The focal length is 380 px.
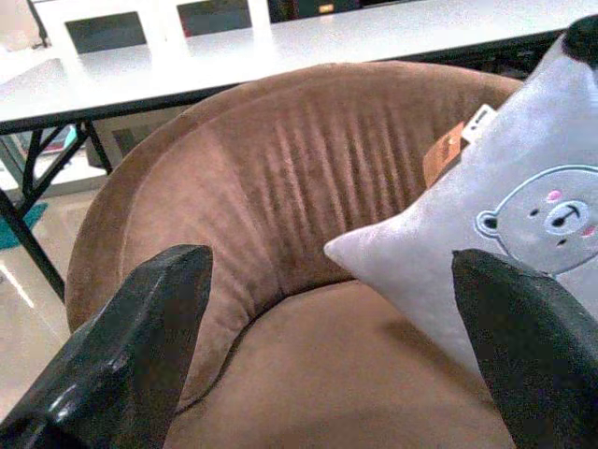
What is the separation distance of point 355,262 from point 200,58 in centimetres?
78.1

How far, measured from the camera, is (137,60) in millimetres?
1011

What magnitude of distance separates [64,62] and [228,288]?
966 mm

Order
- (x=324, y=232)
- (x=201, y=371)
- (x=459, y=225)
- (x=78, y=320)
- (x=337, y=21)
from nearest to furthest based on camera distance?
1. (x=459, y=225)
2. (x=78, y=320)
3. (x=201, y=371)
4. (x=324, y=232)
5. (x=337, y=21)

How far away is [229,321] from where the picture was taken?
0.619 metres

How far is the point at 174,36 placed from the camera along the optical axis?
48.75 inches

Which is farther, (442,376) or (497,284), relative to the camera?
(442,376)

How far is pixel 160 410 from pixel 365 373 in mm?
534

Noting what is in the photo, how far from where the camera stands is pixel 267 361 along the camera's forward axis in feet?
1.995

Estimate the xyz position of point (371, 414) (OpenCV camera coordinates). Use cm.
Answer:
(9.1, 25.3, 50.7)

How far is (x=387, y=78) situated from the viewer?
67.5 cm

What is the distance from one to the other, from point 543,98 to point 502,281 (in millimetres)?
250

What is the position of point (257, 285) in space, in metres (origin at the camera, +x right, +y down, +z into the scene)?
(-0.080, 0.106, 0.667)

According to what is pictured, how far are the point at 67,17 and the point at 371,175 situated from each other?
43.76 inches

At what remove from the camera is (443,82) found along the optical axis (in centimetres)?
66.1

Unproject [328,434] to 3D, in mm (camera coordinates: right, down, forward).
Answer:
(33, 272, 493)

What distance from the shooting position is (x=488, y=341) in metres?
0.084

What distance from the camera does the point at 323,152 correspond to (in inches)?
26.08

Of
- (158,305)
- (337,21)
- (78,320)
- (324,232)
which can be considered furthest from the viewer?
(337,21)

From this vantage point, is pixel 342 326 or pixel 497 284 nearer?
pixel 497 284

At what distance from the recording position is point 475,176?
30.2 centimetres

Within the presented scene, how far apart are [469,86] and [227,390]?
0.638m
